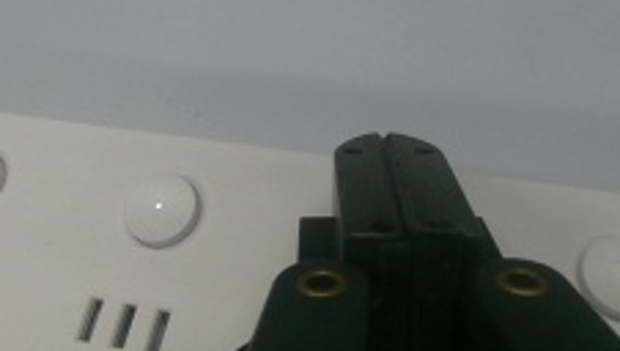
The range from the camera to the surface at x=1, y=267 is 111 millimetres.
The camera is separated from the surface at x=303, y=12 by 168 millimetres.
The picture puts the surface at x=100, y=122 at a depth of 158 millimetres.
